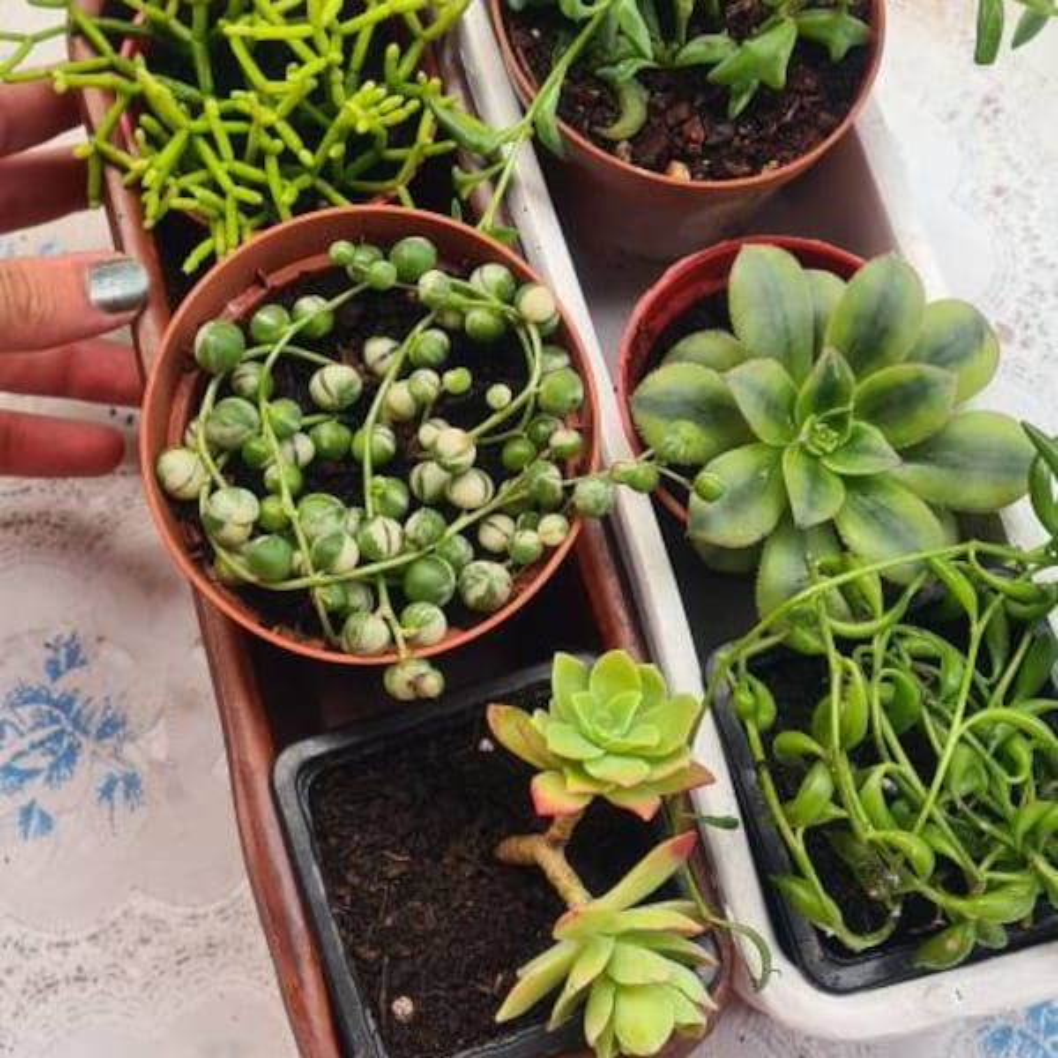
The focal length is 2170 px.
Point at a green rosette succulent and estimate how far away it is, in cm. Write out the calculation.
Location: (829, 422)
Opposite edges: (639, 429), (1009, 418)
Size in the image = √((1009 - 639)² + (429 - 418)²) = 370 px
True size ≈ 7.4 cm
Depth = focal length · true size / size in the image = 2170 · 7.4 / 370 = 43.4 cm
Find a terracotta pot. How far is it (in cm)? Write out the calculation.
Location: (238, 302)
Opposite edges: (295, 651), (330, 210)
Size in the image = √((330 - 295)² + (651 - 210)²) = 442 px
True size ≈ 8.9 cm
Depth = focal length · true size / size in the image = 2170 · 8.9 / 442 = 43.7 cm
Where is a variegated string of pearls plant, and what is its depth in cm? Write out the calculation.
Location: (394, 429)
Opposite edges: (200, 521), (581, 383)
Size in the image = √((581 - 200)² + (521 - 383)²) = 405 px
True size ≈ 7.9 cm
Depth = focal length · true size / size in the image = 2170 · 7.9 / 405 = 42.3 cm
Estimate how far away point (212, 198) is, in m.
0.44
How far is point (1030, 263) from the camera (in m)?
0.55
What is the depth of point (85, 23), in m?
0.44
